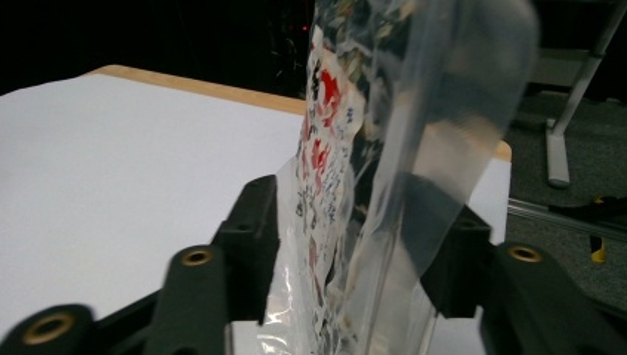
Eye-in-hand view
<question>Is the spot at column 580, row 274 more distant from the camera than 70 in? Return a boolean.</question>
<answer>false</answer>
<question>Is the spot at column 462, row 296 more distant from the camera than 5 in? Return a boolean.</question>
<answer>false</answer>
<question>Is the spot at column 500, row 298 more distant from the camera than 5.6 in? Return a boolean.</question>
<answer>false</answer>
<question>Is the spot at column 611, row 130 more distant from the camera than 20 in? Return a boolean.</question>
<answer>true</answer>
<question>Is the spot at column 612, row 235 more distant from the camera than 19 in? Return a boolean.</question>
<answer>true</answer>
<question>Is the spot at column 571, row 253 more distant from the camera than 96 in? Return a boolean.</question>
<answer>false</answer>
